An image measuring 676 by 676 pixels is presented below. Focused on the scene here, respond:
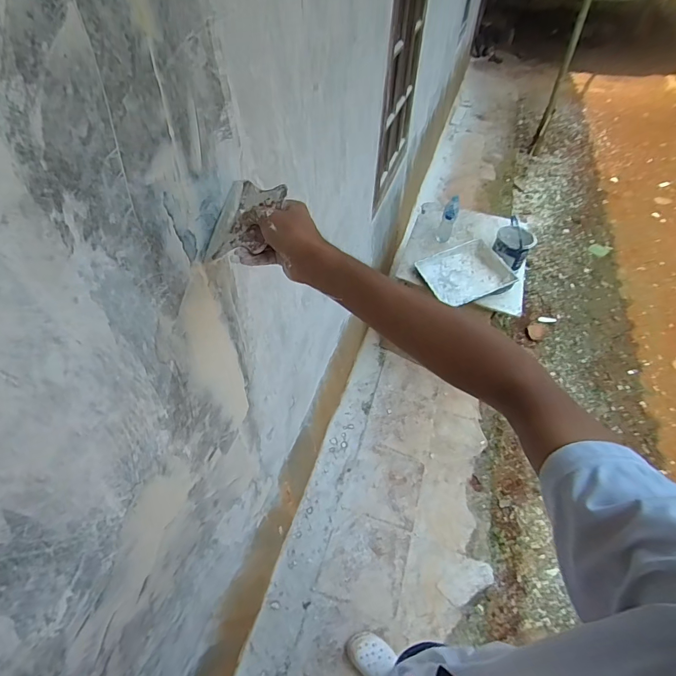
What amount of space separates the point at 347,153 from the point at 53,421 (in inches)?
35.41

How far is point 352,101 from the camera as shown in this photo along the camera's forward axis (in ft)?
3.042

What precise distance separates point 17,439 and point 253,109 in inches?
18.82

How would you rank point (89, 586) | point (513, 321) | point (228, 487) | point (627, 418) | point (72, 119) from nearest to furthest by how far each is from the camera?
point (72, 119) → point (89, 586) → point (228, 487) → point (627, 418) → point (513, 321)

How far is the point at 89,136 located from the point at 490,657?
63.1 cm

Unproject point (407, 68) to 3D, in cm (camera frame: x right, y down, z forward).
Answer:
(28.0, -110.3, 158.1)

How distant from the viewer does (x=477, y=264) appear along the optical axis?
1816 millimetres

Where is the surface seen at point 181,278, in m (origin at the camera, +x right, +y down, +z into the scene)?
(-0.191, -0.073, 0.464)

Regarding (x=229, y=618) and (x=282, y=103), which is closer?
(x=282, y=103)

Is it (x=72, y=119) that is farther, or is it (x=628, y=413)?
(x=628, y=413)

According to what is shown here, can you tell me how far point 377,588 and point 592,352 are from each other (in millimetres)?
1865

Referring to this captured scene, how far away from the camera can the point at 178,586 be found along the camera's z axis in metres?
0.687

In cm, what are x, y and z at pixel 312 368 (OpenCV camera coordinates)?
(-8.3, 9.2, 119.9)

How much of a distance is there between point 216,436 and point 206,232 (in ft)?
1.196

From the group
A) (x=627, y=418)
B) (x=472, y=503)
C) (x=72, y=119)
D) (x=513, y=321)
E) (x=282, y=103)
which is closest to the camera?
(x=72, y=119)

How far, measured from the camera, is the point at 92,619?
18.73 inches

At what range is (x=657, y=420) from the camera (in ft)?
7.090

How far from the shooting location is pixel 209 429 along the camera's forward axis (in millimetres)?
646

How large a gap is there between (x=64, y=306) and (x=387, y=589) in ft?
5.036

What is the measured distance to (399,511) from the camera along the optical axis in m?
1.627

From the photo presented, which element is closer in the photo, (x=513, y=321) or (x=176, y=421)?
(x=176, y=421)

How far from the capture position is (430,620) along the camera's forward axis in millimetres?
1413

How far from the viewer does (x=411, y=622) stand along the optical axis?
4.627ft
